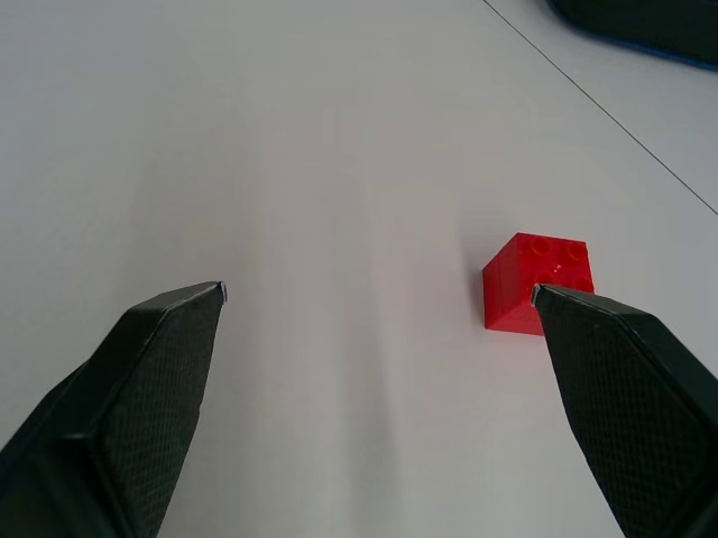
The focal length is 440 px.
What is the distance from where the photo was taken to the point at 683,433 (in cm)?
5.7

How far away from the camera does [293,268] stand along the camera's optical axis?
199 mm

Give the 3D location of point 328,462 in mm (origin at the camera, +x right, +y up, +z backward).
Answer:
(-9, -71, -161)

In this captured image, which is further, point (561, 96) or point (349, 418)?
point (561, 96)

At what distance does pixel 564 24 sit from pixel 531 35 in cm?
3.7

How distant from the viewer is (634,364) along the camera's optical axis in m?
0.066

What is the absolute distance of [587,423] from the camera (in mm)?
78

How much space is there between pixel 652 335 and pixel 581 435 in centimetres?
2.4

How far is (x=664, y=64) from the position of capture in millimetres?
330

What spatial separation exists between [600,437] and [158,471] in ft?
0.234

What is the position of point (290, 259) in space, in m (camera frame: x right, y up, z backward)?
(-0.029, 0.004, -0.201)

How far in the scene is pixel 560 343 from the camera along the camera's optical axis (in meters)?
0.089

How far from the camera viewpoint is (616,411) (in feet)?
0.228

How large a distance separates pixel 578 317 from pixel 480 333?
0.115 metres

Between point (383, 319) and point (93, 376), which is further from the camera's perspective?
point (383, 319)

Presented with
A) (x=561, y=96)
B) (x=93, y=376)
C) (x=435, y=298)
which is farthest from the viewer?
(x=561, y=96)

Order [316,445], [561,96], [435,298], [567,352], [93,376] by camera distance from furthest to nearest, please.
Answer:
[561,96]
[435,298]
[316,445]
[567,352]
[93,376]

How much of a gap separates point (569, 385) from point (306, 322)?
0.119 meters

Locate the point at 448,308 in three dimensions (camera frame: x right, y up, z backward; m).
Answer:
(0.043, -0.018, -0.199)

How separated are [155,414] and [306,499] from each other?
10.5 centimetres

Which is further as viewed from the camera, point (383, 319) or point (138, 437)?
point (383, 319)

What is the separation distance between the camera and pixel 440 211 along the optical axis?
0.225 meters

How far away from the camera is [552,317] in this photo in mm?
93
